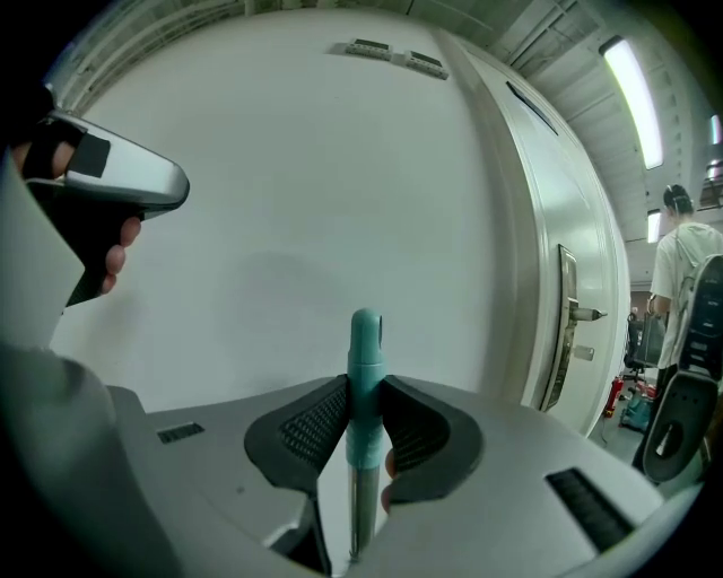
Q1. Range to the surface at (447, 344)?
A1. 156 mm from the camera.

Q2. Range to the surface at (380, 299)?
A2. 145 mm from the camera.

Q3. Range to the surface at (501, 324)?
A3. 171 mm from the camera.

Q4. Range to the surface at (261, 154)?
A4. 129 mm from the camera.

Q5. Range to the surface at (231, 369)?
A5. 121 mm from the camera.

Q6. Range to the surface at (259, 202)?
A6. 128 mm from the camera.

